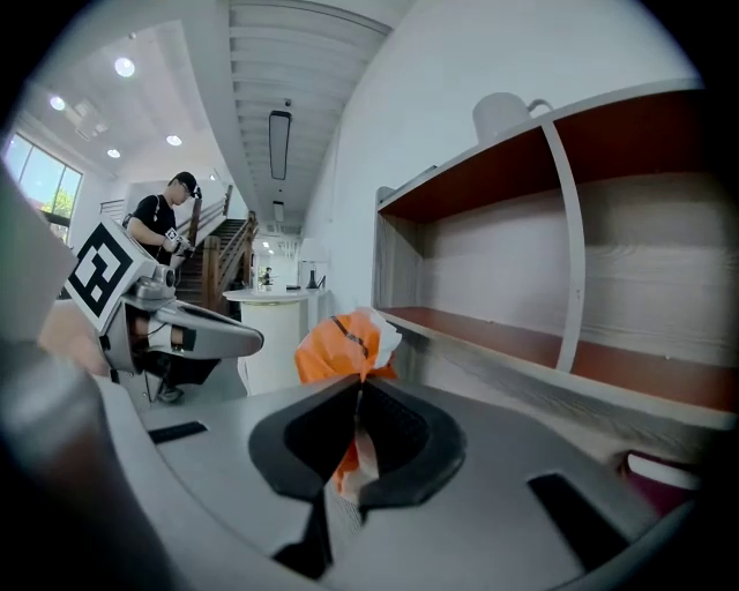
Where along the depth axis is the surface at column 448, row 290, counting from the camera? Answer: approx. 13.3 in
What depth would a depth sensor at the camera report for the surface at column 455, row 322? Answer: approx. 9.8 in
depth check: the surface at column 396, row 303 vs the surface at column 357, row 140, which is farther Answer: the surface at column 357, row 140
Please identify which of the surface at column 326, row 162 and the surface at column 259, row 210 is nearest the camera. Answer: the surface at column 326, row 162
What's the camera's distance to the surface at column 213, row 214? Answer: approx. 124.5 in
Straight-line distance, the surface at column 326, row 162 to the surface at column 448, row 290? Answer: approx. 85.9 in
